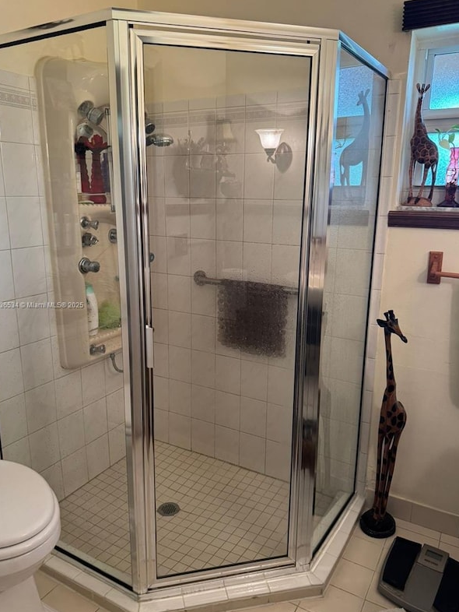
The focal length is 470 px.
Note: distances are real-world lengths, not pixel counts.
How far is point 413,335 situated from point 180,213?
1081 mm

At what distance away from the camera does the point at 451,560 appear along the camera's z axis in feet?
6.06

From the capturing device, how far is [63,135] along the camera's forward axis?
1.69 metres

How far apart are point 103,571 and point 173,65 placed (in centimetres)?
177

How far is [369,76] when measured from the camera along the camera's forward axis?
1.69 metres

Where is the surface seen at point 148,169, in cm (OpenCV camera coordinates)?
(-24, -41, 142)

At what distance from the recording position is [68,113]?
165 centimetres

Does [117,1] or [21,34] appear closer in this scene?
[21,34]

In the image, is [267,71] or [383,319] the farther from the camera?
[383,319]

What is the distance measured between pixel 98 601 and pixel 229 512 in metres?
0.61

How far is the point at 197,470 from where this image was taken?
213 centimetres

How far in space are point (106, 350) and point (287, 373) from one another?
69 cm

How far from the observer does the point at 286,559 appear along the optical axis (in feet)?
5.86

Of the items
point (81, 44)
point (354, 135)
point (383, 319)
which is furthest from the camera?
point (383, 319)

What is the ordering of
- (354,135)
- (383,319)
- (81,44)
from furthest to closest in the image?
(383,319), (354,135), (81,44)

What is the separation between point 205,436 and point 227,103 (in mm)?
1424

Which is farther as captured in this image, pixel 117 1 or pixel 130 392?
pixel 117 1

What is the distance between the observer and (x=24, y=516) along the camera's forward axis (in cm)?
139

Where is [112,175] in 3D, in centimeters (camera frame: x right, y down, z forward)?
(-34, -38, 137)

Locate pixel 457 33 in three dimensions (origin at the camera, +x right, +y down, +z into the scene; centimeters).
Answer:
(85, -102, 177)

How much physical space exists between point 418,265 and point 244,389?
912 millimetres

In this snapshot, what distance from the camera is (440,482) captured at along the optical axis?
2.03 metres

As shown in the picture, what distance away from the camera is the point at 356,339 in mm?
1987
